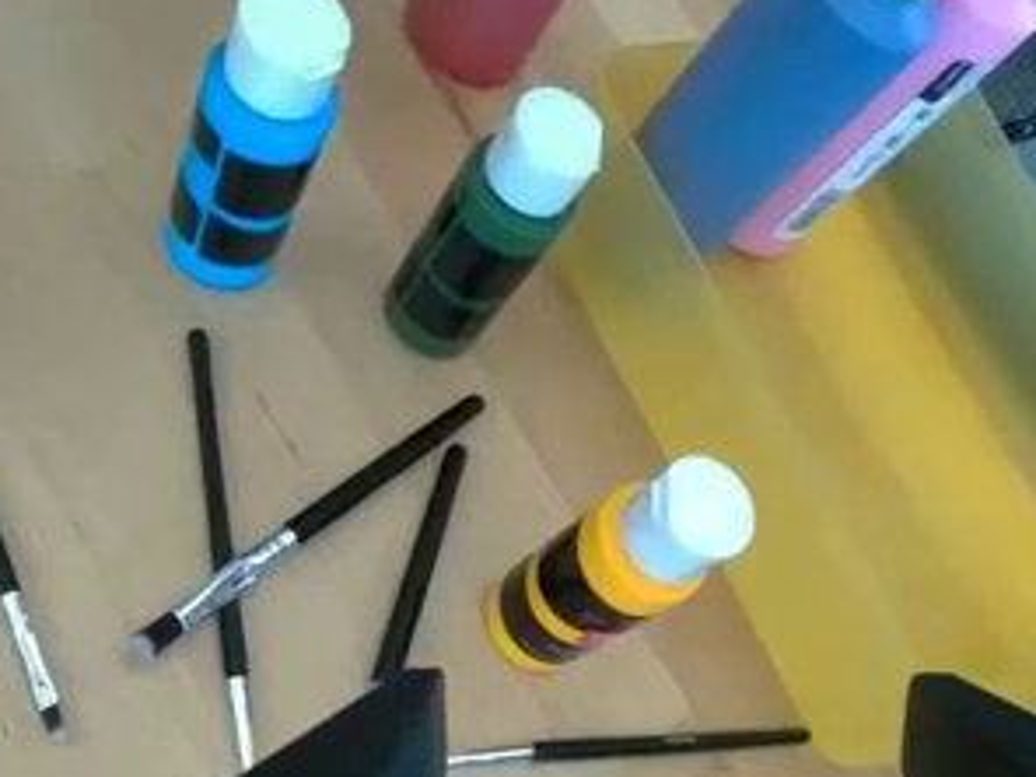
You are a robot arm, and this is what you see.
1. What depth does the camera see the green bottle near column 488, row 222 at? No need to be exact. Spell it out.
thirty-one centimetres
2. Between the blue bottle near column 257, row 120 and the tall purple squeeze bottle near column 817, row 64, which is nearer the lens?
the blue bottle
3. Does the green bottle near column 488, row 222 measure less than 2 centimetres from side to side? Return a boolean.
false
4. Judging from the image, how far is the blue bottle near column 257, row 120 from the green bottle near column 488, row 222? No need to be exact. Spell it out.
seven centimetres
